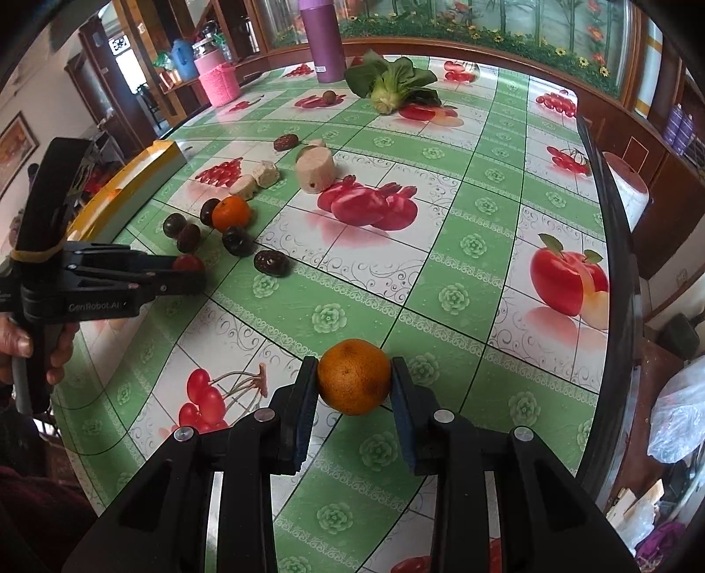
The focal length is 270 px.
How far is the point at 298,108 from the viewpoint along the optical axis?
0.349 meters

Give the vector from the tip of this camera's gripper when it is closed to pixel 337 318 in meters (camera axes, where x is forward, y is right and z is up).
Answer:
(0.041, -0.009, 0.022)

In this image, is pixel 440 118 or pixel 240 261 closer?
pixel 240 261

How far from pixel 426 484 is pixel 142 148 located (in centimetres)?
432.3

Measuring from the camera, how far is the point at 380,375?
0.327ft

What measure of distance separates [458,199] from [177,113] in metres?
2.498

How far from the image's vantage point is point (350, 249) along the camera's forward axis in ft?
0.635

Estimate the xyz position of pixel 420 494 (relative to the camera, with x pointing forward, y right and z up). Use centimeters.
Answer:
(11.1, 3.7, -10.6)

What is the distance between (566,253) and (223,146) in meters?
0.438

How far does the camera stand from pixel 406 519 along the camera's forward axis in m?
0.105

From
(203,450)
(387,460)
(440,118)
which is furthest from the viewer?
(440,118)

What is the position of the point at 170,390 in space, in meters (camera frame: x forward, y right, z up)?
(0.159, -0.133, -0.071)

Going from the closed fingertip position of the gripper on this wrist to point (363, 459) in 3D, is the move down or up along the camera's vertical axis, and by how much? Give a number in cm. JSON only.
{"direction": "down", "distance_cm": 5.2}

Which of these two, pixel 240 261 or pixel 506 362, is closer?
pixel 506 362

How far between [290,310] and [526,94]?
1.658 feet

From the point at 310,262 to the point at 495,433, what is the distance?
0.527ft

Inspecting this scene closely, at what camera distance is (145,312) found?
0.197 m

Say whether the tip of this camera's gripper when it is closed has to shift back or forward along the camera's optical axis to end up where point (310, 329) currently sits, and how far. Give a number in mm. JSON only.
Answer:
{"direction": "forward", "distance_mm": 39}

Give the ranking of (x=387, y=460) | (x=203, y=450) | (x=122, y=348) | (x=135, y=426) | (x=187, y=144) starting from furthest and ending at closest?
(x=187, y=144) > (x=122, y=348) > (x=135, y=426) > (x=387, y=460) > (x=203, y=450)

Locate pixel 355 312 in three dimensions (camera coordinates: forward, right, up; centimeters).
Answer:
(17.0, 0.3, -1.1)

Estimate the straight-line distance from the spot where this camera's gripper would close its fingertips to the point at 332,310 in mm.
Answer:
52

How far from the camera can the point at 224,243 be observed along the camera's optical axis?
0.196 meters

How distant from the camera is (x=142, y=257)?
6.72 inches

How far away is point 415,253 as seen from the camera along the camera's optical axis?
0.185 m

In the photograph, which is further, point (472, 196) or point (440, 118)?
point (440, 118)

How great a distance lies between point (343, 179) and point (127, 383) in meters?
0.271

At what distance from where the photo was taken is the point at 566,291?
0.151 meters
